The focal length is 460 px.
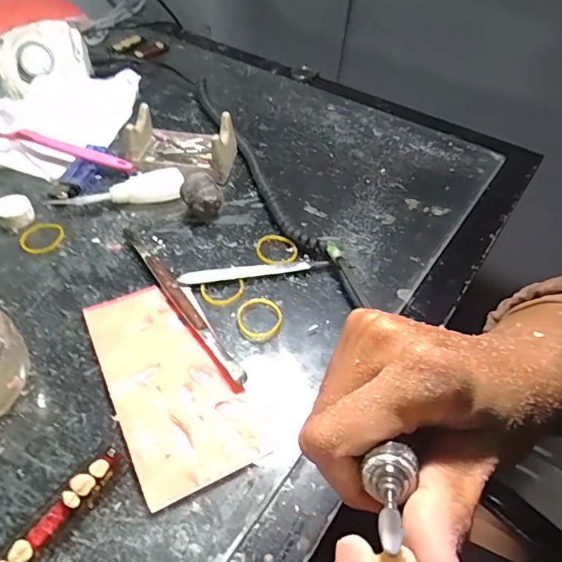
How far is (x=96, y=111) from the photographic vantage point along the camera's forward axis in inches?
18.83

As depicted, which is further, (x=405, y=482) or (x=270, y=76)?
(x=270, y=76)

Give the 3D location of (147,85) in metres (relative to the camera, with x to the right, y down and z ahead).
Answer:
(-0.162, -0.238, 0.550)

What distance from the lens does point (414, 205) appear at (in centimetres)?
43.0

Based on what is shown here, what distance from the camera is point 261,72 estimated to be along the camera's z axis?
1.960 feet

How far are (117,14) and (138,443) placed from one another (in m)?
0.670

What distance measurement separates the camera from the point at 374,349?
16.6cm

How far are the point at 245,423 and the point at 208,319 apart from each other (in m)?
0.082

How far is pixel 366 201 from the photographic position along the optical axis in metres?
0.433

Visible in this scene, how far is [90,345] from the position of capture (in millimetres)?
303

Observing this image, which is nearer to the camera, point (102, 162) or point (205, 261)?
point (205, 261)

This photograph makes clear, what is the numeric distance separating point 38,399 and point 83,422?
33mm

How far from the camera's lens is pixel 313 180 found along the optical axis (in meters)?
0.446

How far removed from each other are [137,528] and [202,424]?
6.2 cm

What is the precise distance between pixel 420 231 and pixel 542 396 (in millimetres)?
239

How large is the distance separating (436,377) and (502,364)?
0.158 feet

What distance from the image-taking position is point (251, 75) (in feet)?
1.952

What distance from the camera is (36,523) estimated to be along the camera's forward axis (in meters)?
0.228

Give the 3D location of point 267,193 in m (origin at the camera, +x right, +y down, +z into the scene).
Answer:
(-0.012, -0.078, 0.412)

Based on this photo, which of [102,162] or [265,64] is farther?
[265,64]

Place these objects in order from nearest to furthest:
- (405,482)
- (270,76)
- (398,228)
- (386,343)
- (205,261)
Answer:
(405,482) → (386,343) → (205,261) → (398,228) → (270,76)

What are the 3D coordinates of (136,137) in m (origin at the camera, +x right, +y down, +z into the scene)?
(-0.133, -0.133, 0.418)

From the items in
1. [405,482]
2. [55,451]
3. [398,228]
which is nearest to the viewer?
[405,482]
